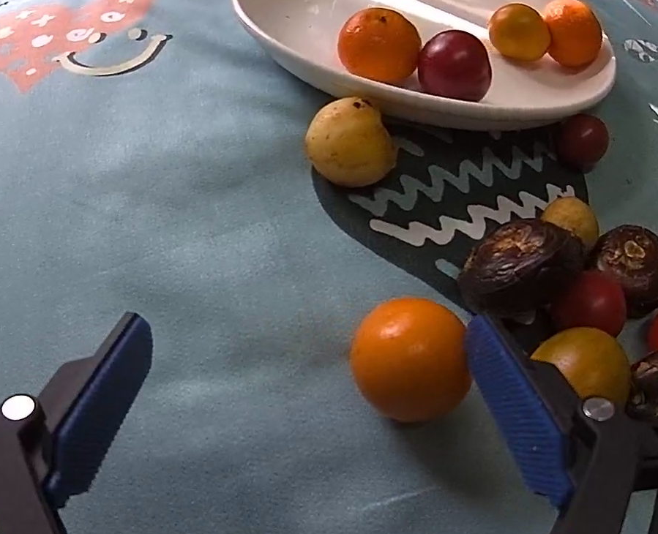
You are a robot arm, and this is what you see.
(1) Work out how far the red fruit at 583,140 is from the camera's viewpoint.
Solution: 19.8 cm
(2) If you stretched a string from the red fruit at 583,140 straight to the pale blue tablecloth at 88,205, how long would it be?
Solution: 24.1 cm
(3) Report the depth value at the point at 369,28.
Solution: 20.1 cm
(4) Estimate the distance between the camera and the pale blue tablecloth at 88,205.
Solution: 17.7 cm
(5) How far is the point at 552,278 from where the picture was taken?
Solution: 13.6 cm
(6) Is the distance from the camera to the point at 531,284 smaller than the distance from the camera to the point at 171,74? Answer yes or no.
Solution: yes
